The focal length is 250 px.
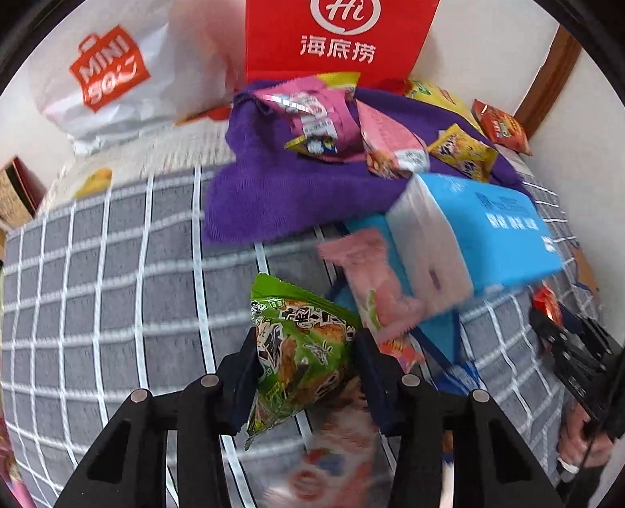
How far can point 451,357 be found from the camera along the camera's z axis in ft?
0.449

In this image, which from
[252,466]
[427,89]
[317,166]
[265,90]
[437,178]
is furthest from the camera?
[427,89]

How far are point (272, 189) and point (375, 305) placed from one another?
8.7cm

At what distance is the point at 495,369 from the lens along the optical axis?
0.438 ft

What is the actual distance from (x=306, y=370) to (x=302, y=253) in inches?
3.56

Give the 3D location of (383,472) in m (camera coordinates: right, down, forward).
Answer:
(0.041, 0.122, 0.092)

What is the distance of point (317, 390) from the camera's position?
0.289ft

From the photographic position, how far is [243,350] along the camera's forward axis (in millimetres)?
91

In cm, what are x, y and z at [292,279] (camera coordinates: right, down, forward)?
(-1.2, 1.6, 15.0)

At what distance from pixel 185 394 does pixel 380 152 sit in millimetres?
188

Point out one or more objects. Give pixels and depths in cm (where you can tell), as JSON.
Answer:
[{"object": "purple cloth", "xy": [274, 194], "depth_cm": 14.0}, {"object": "checked bedspread", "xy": [114, 294], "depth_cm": 12.5}, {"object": "green snack packet", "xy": [297, 314]}, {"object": "blurred red-and-white packet", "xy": [334, 461], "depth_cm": 9.6}]

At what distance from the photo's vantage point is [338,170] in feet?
0.666

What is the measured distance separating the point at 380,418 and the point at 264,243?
12.6cm

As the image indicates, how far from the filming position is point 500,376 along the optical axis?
130 mm

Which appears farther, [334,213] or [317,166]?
[317,166]

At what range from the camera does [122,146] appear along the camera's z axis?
0.212 m

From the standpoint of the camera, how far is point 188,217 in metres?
0.159

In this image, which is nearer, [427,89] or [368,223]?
[368,223]
